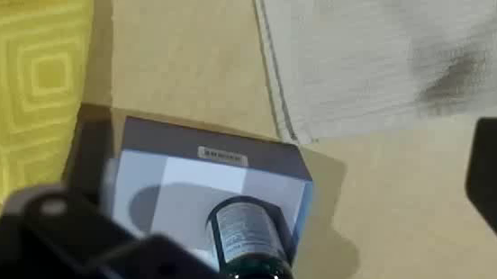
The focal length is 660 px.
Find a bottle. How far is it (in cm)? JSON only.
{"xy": [246, 238], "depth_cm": 42.5}
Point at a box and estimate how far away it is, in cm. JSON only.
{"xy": [206, 154], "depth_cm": 42.3}
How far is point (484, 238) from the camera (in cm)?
49.5
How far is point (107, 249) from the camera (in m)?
0.10
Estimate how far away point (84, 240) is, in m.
0.11
